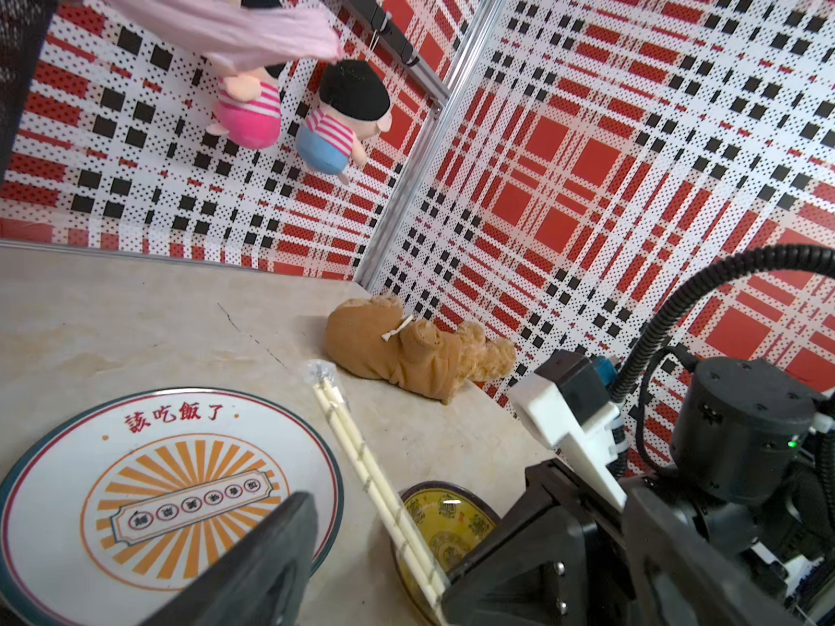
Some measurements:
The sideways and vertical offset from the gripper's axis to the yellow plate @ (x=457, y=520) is 1.1 cm left and 27.1 cm down.
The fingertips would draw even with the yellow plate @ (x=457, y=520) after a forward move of 17.9 cm.
